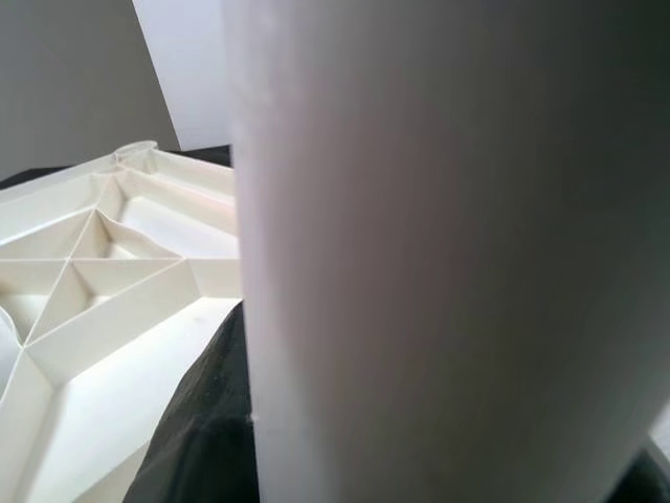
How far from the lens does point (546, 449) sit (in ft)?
0.218

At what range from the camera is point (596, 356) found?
0.199 feet

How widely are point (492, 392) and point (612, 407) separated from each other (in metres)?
0.019

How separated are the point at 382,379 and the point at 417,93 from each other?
4.1 centimetres

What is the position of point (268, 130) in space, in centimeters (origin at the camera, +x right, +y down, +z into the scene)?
(-1.1, -1.8, 6.7)

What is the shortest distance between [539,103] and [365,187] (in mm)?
23

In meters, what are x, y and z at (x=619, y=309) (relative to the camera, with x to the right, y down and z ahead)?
(0.039, 0.009, 0.058)

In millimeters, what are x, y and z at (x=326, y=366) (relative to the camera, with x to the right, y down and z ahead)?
(-2, 18, 64)

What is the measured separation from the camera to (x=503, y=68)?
0.051 meters

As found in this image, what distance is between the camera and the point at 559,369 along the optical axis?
0.061 m

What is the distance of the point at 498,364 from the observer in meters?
0.061

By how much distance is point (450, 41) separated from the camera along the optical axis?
51mm

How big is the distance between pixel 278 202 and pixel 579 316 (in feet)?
0.150

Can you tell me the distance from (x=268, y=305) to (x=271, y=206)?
0.67 inches

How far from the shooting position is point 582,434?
2.59 inches

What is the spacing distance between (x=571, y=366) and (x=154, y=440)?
0.066 m

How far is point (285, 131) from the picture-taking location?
6.1 cm

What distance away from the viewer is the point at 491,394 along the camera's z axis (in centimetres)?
6.3
